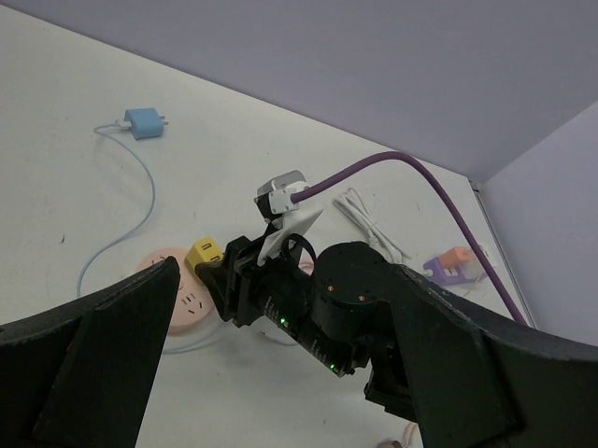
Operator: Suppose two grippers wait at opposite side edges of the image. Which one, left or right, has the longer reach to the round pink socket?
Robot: Right.
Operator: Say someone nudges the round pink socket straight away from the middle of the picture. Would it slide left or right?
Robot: Left.
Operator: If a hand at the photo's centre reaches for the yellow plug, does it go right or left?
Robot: Left.
